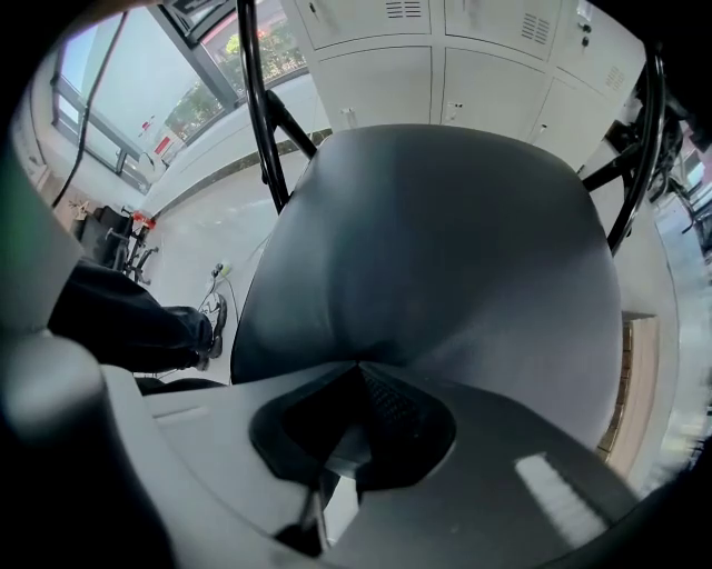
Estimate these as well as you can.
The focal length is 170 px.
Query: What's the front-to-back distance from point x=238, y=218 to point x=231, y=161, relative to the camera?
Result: Around 16.4 cm, I think.
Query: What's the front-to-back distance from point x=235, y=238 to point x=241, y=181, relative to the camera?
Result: Around 19.7 cm, I think.
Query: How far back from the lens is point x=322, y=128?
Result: Roughly 76.4 cm.
